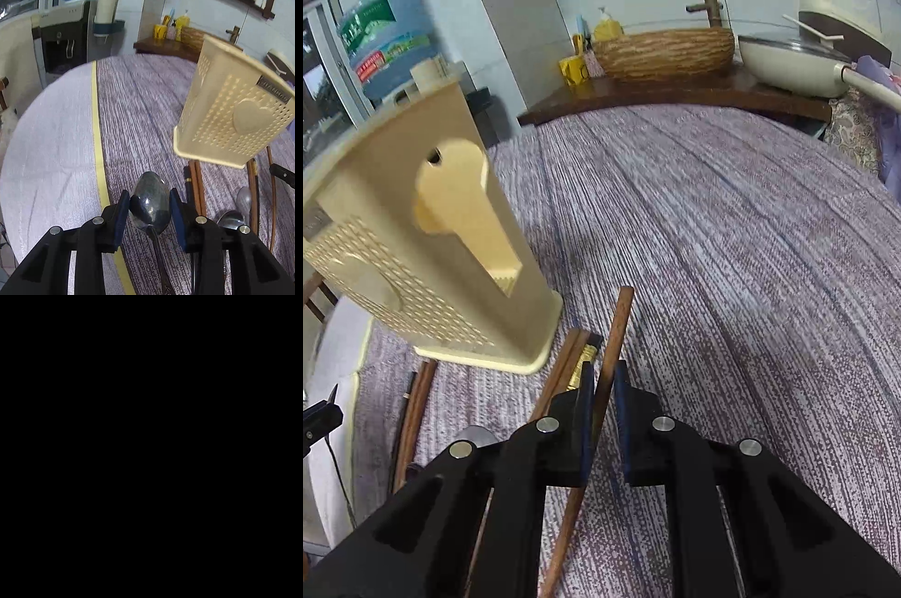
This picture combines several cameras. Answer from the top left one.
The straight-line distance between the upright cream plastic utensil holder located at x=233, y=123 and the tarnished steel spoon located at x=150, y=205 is 125 millimetres.
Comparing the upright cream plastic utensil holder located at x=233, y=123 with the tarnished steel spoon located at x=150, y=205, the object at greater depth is the upright cream plastic utensil holder.
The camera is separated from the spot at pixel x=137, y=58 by 431 millimetres.
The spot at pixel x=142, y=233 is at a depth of 136 millimetres.
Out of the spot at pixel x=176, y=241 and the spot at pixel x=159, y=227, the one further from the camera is the spot at pixel x=176, y=241.
